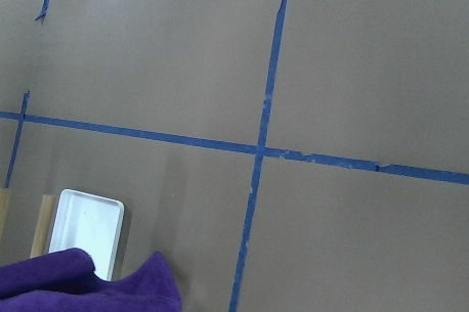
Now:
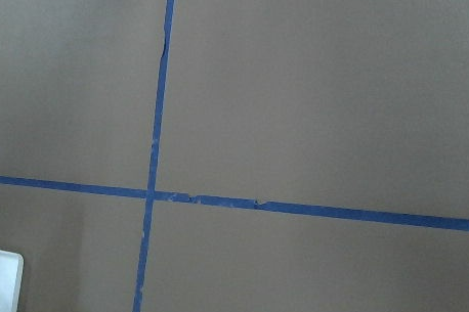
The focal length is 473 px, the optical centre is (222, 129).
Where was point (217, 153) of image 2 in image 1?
[336, 113]
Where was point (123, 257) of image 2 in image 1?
[228, 211]
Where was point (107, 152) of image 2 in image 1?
[214, 106]
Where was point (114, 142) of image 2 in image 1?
[223, 97]
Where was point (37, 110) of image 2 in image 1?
[142, 62]
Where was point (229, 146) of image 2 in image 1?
[350, 106]
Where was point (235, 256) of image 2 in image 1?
[351, 217]
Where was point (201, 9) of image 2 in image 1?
out of view
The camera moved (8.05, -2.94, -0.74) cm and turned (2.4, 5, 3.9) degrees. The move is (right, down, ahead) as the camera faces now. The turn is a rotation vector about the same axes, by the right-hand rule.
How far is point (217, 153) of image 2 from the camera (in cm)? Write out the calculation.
In image 1: (336, 113)
Lens distortion: small
Corrected for the turn = (336, 113) rotated by (-2.4, -5, -3.9) degrees = (292, 127)
Disparity in x = 292 − 217 = 75 px
Pixels from centre = 292 − 222 = 70 px
Depth = (focal length × move right − pixels from centre × move ahead) ÷ disparity = (473 × 8.05 − 70 × (-0.74)) ÷ 75 = (3807.65 − (-51.8)) ÷ 75 = 3859.45 ÷ 75 = 51.5 cm
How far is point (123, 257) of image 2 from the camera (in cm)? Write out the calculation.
In image 1: (228, 211)
Lens distortion: small
Corrected for the turn = (228, 211) rotated by (-2.4, -5, -3.9) degrees = (193, 233)
Disparity in x = 193 − 123 = 70 px
Pixels from centre = 193 − 222 = -29 px
Depth = (focal length × move right − pixels from centre × move ahead) ÷ disparity = (473 × 8.05 − (-29) × (-0.74)) ÷ 70 = (3807.65 − 21.46) ÷ 70 = 3786.19 ÷ 70 = 54.1 cm
